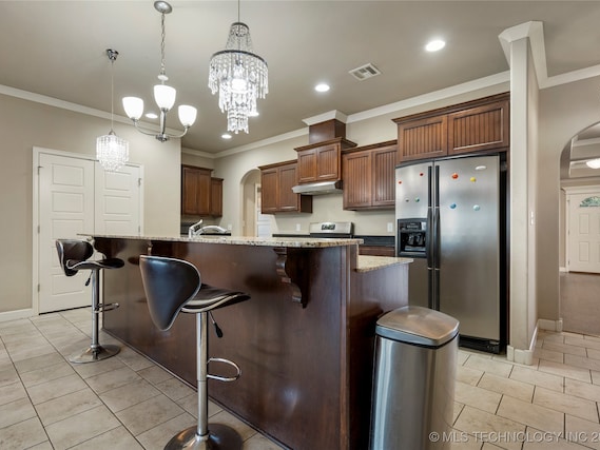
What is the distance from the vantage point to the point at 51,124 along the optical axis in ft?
13.3

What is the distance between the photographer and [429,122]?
342 centimetres

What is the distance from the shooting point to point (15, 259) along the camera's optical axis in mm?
3743

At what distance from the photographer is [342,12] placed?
248 centimetres

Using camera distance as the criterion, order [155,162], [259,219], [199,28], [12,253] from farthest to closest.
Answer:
1. [259,219]
2. [155,162]
3. [12,253]
4. [199,28]

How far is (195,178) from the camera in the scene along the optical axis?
628cm

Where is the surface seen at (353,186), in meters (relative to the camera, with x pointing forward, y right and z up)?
(4.47, 0.76, 0.56)

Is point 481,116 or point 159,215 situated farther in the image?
point 159,215

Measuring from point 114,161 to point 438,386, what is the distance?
378 centimetres

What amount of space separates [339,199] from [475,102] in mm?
2330

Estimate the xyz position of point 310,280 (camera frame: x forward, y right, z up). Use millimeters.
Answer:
(1513, 48, -273)

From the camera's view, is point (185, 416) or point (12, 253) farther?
point (12, 253)

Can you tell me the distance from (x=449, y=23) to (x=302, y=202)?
10.3 feet

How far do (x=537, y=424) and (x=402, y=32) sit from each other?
9.94 ft

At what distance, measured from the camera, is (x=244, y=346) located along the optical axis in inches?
73.6

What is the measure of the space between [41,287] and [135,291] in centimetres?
219

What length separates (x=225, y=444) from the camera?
1.59 m

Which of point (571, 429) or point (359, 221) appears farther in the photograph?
point (359, 221)

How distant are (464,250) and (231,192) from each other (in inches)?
191

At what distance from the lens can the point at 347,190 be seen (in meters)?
4.56

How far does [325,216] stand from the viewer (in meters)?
5.22

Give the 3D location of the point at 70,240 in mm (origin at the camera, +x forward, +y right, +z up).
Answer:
(2742, -2120, -146)

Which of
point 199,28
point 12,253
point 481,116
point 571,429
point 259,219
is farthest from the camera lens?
point 259,219
